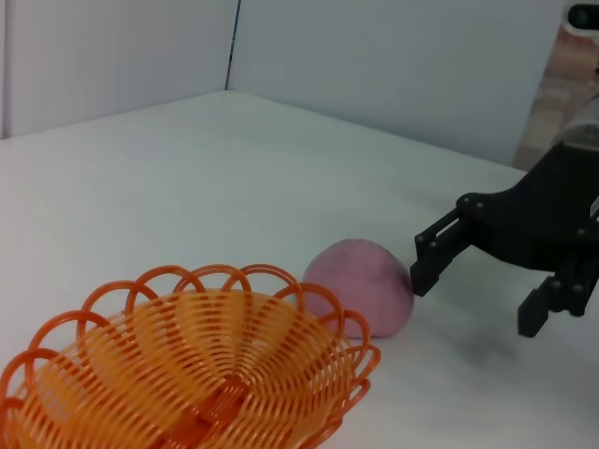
So how far away from us is the basket at <181, 413> in this picture? Report lengths in cm. Use a full sentence.
=> From the look of it, the basket at <181, 413> is 28.0 cm from the camera.
Does the gap between the lens and the spot at <471, 249> exceed 100 cm?
=> no
distance from camera to the spot at <349, 57>? Report lengths in cm. Use a full sentence.
=> From the viewpoint of this photo, the spot at <349, 57> is 80.4 cm away.
So how far away from us is the spot at <531, 386> in this picture? Report lengths in cm. Use a full sentence.
=> From the viewpoint of this photo, the spot at <531, 386> is 36.0 cm away.
Need the farther of the spot at <208, 38> and the spot at <575, 153> from the camera. Use a full sentence.
=> Measured from the camera, the farther of the spot at <208, 38> and the spot at <575, 153> is the spot at <208, 38>.
Depth reading at the spot at <592, 222>? Report lengths in cm. Use a full sentence.
=> In camera coordinates, the spot at <592, 222> has a depth of 35.8 cm.
How far from the camera would you say the spot at <296, 139> is? Report lengths in cm. Use a full sentence.
=> From the lens, the spot at <296, 139> is about 71.4 cm away.
